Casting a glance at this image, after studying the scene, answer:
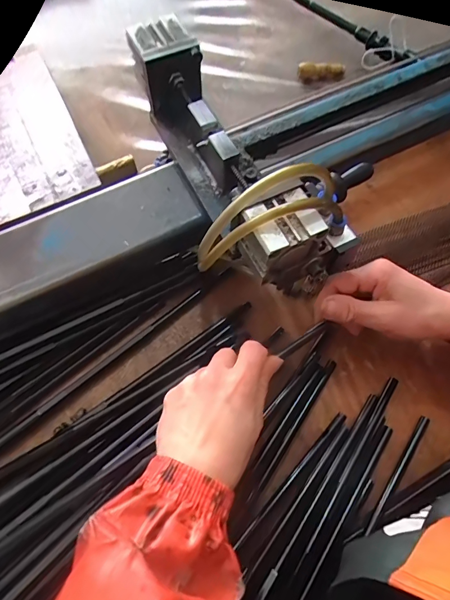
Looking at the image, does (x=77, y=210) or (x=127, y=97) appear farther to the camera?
(x=127, y=97)

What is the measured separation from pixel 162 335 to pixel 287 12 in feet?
1.834

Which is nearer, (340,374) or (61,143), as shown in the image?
(340,374)

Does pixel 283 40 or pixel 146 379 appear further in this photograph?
pixel 283 40

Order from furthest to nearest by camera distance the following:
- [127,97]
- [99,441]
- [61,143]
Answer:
[127,97], [61,143], [99,441]

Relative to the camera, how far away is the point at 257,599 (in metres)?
0.305

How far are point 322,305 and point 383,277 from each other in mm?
55

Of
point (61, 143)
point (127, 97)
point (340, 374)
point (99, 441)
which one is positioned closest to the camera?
point (99, 441)

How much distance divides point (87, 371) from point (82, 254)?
0.120 metres

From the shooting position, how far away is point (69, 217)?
0.367 m

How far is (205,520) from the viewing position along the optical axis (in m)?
0.230

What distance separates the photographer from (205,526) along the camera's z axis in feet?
0.747

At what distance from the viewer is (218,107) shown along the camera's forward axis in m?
0.543

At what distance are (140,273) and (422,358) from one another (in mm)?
298

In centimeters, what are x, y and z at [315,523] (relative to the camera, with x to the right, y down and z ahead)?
(8.0, 19.5, 33.9)

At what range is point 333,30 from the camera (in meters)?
0.551

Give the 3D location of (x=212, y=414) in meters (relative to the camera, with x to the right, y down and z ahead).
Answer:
(-0.008, 0.078, 0.264)

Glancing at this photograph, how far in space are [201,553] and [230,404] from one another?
89mm

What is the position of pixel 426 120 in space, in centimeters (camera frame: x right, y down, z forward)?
(22.1, -19.8, 42.5)

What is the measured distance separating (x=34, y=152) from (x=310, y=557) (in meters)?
0.482

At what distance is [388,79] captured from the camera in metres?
0.411

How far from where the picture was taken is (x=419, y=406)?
374mm

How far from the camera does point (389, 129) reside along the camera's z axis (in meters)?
0.443
